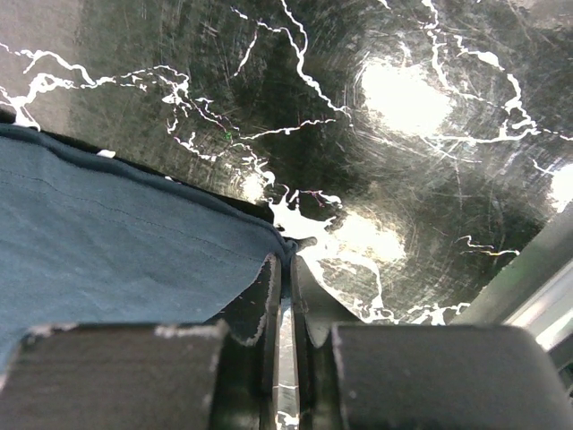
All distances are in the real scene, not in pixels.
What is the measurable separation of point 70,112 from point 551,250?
8.19 inches

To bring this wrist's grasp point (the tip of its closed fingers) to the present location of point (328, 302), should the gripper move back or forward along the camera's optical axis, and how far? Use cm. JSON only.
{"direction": "back", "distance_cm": 5.5}

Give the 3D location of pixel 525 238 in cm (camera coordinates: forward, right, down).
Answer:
(14.8, 10.0, 0.8)

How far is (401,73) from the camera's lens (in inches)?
4.76

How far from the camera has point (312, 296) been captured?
0.10 m

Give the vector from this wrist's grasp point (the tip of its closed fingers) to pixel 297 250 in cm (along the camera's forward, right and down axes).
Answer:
(1.0, 0.5, -0.5)

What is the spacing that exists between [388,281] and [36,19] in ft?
0.56

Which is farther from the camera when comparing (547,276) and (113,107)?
(547,276)

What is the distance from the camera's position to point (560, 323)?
0.17 metres

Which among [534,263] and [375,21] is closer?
[375,21]

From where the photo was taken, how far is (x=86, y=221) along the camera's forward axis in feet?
0.52

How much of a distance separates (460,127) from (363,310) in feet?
0.31

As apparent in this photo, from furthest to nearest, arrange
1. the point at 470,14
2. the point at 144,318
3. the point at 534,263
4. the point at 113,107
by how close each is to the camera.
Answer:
the point at 144,318, the point at 534,263, the point at 113,107, the point at 470,14

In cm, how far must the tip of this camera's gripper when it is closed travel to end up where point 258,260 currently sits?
1.7

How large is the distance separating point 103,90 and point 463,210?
5.89 inches

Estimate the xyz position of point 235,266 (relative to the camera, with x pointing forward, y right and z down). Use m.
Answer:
(0.162, -0.025, 0.022)

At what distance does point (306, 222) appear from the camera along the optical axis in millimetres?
152

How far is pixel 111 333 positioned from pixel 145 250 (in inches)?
5.42

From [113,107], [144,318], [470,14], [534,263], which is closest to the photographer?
[470,14]

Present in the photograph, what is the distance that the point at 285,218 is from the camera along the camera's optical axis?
152 millimetres

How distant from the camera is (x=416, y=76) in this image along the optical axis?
0.12 m

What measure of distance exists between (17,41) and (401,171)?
0.15m

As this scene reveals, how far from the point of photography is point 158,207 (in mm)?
151

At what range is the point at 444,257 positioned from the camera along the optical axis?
0.510 feet

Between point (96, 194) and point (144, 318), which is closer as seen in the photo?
point (96, 194)

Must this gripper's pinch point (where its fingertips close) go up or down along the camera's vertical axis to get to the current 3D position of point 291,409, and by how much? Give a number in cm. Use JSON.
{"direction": "down", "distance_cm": 9.9}

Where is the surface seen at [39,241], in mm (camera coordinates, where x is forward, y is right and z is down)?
(164, -119, 11)
